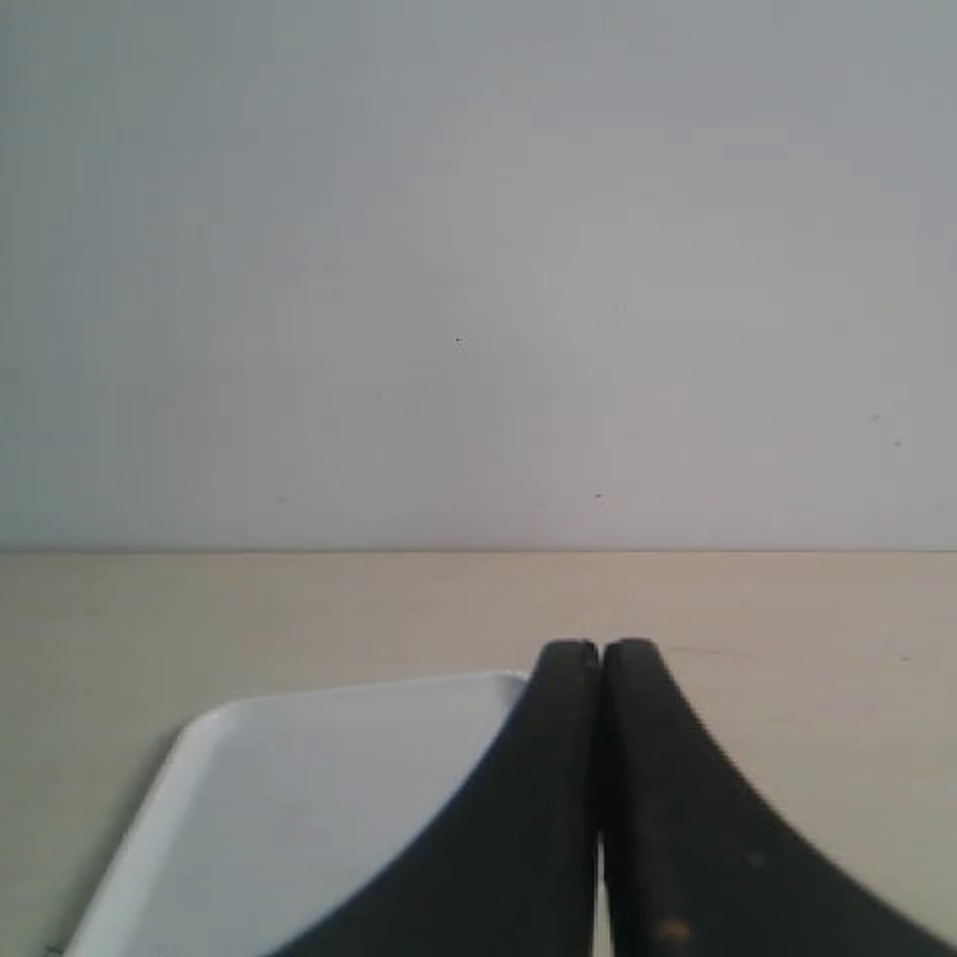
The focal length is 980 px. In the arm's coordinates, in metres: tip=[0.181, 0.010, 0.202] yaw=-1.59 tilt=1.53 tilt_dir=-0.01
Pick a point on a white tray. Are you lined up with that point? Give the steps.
White tray: pixel (286, 798)
Spot straight below the gripper: below the image
Gap right in the image ≈ -0.166 m
Gap up in the image ≈ 0.283 m
Image right, in the arm's axes = (cos(yaw), sin(yaw)) = (cos(-1.59), sin(-1.59)) = (-0.019, -1.000)
Image up, in the arm's axes = (-sin(yaw), cos(yaw)) = (1.000, -0.019)
Move = gap right * image right + gap up * image up = -0.166 * (-0.019, -1.000) + 0.283 * (1.000, -0.019) = (0.286, 0.161) m
New position = tip + move = (0.181, 0.010) + (0.286, 0.161) = (0.467, 0.171) m
Distance to move = sqrt(0.286^2 + 0.161^2) = 0.328 m
Lined up (within 0.02 m)? 0.328 >= 0.02, so no
